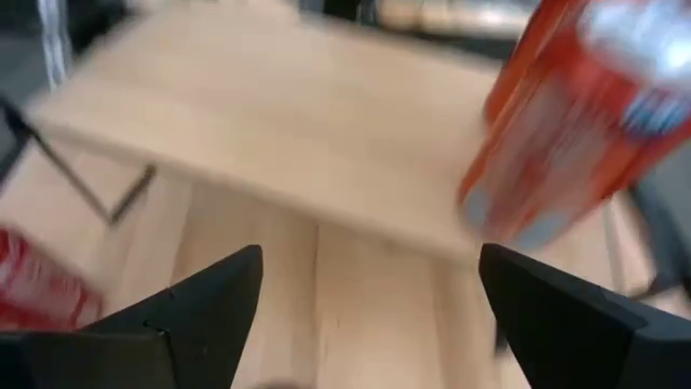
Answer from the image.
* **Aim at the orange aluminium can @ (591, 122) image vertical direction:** Up
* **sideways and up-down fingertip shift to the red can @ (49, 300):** 8.6 inches to the left; 3.9 inches down
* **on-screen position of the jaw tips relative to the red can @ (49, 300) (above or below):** Above
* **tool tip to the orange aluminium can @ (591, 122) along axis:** 1.5 inches
